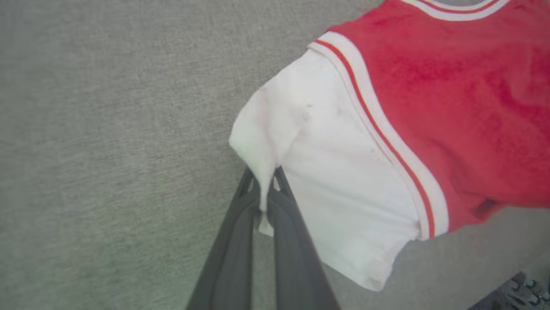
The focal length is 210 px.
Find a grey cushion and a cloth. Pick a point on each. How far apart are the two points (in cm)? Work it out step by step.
Grey cushion: at (132, 75), depth: about 12.6 cm
Cloth: at (300, 131), depth: about 12.5 cm
Gap in the image plane: about 10.8 cm
Depth gap = 12.6 - 12.5 = 0.1 cm
Straight-line distance = sqrt(gap in the image plane^2 + depth gap^2) = sqrt(10.8^2 + 0.1^2) = 10.8 cm
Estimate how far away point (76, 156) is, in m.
0.113
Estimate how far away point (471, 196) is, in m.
0.137
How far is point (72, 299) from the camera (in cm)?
10.3
